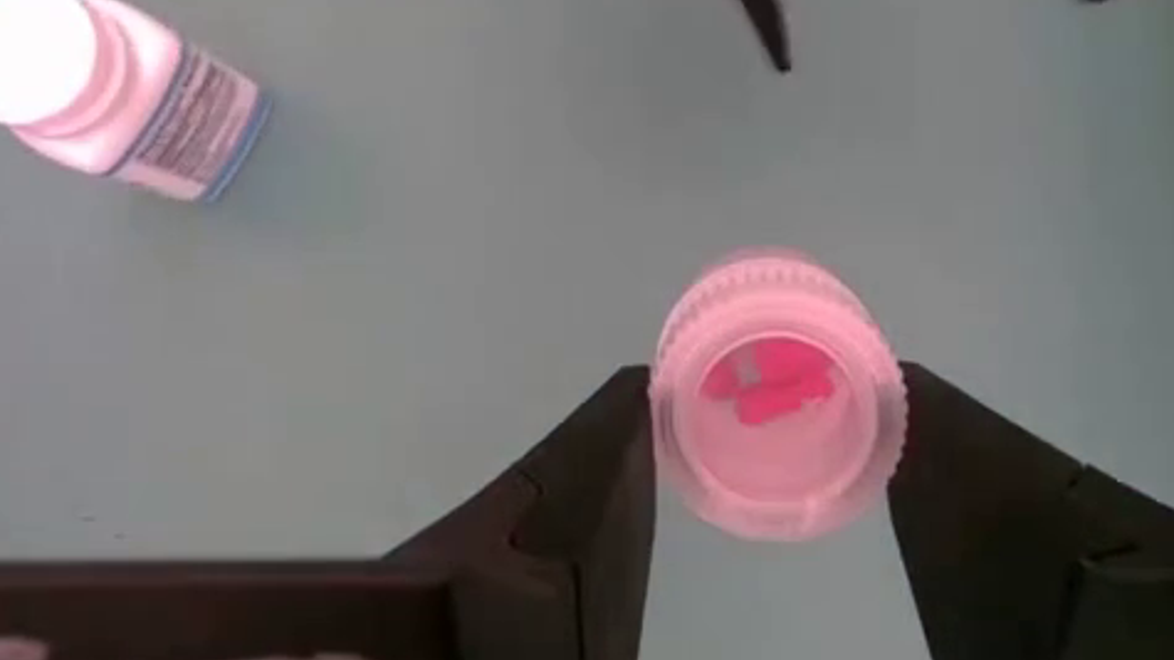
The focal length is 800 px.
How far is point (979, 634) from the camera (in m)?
0.075
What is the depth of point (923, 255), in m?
0.291
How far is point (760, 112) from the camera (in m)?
0.296
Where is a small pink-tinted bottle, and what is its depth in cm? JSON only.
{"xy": [124, 105], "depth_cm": 22.7}
